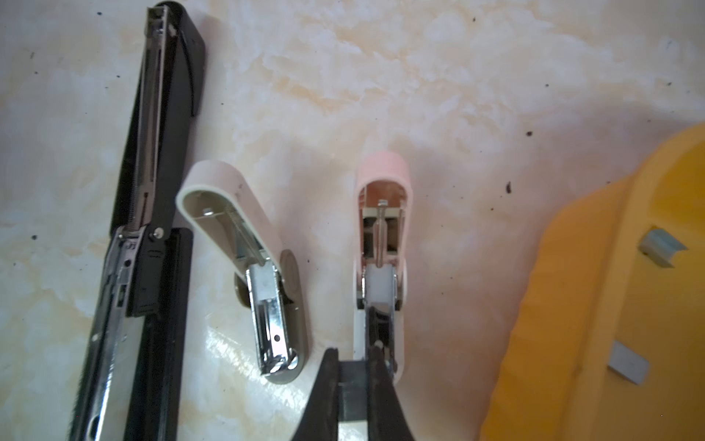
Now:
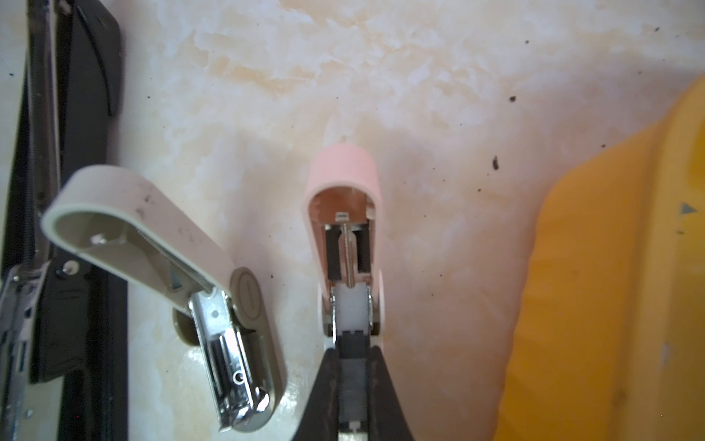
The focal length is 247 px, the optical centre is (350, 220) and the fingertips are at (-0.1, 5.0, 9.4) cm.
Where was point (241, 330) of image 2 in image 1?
[284, 299]
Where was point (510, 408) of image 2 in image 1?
[500, 395]
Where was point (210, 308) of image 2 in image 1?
[261, 278]
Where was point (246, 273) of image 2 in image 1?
[290, 255]
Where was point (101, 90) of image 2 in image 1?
[188, 96]
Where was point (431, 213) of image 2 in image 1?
[447, 224]
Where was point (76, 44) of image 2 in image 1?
[177, 59]
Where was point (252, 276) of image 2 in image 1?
[293, 258]
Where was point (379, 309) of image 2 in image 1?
[402, 289]
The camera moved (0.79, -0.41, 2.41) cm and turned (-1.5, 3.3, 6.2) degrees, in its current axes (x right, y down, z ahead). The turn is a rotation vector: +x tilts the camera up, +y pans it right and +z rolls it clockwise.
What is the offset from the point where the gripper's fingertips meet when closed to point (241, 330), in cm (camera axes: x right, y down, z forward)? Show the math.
Match in image 1: (284, 299)
Lens distortion: small
With the camera's turn undone = (284, 299) rotated by (1.5, -3.3, -6.2) degrees = (278, 301)
Parallax in x = 278 - 241 = 37 px
Pixels from centre = 278 - 350 = -72 px
Depth = (focal length * move right - pixels from centre * move ahead) / parallax = (247 * 0.79 - (-72) * 2.41) / 37 = (195.13 - (-173.52)) / 37 = 368.65 / 37 = 10.0 cm
Right of the camera ~ -4.4 cm
Down from the camera ~ 4.1 cm
From the fingertips = (right, down, depth) - fingertips = (-4.4, 4.1, 10.0) - (-0.1, 5.0, 9.4) = (-4.3, -0.9, 0.6) cm
Between the fingers? maybe
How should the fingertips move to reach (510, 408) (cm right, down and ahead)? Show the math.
Match in image 1: (500, 395)
Lens distortion: small
With the camera's turn undone = (500, 395) rotated by (1.5, -3.3, -6.2) degrees = (495, 364)
Parallax in y = 364 - 408 = -44 px
Pixels from centre = 364 - 220 = 144 px
Depth = (focal length * move down - pixels from centre * move ahead) / parallax = (247 * (-0.41) - 144 * 2.41) / (-44) = (-101.27 - 347.04) / (-44) = -448.31 / (-44) = 10.2 cm
Right of the camera ~ 6.6 cm
Down from the camera ~ 7.3 cm
From the fingertips = (right, down, depth) - fingertips = (6.6, 7.3, 10.2) - (-0.1, 5.0, 9.4) = (6.7, 2.3, 0.8) cm
Between the fingers? no
